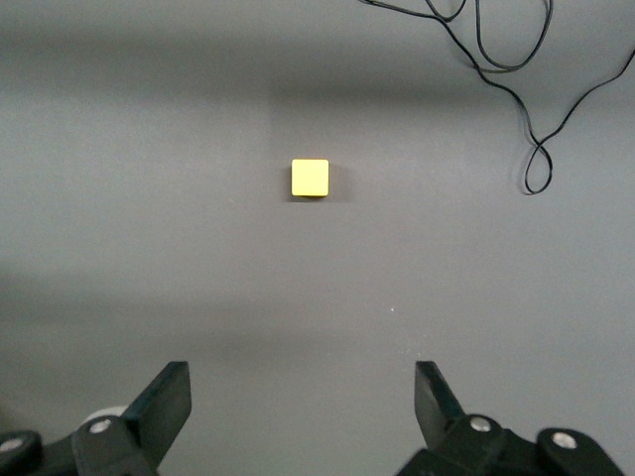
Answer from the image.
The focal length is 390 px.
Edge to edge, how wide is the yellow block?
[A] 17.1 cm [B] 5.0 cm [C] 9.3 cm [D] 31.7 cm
[B]
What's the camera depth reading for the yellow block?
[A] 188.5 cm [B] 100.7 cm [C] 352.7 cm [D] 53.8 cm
[D]
